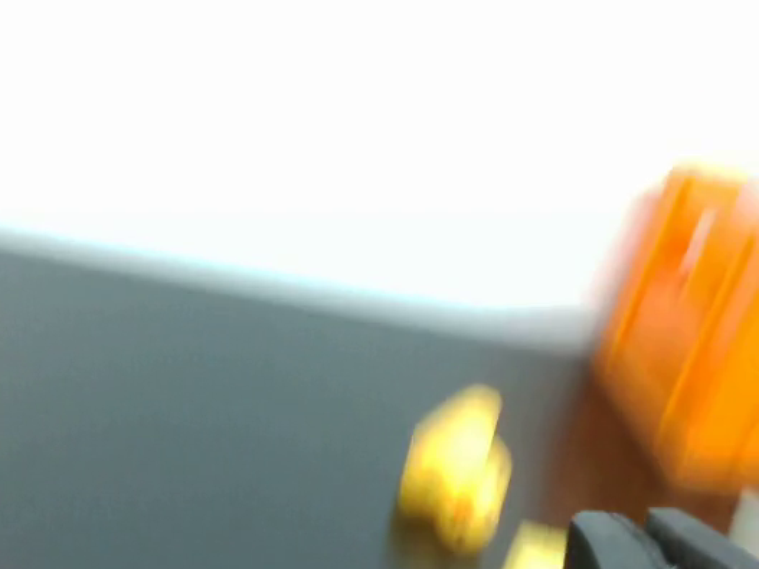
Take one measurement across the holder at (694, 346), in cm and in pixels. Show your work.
Real size: about 20.1 cm
Edges: (677, 167), (677, 484)
Size in pixels = 484 - 167 = 317 px
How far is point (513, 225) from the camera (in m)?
0.590
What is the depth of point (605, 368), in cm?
58.6
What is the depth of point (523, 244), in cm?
59.8
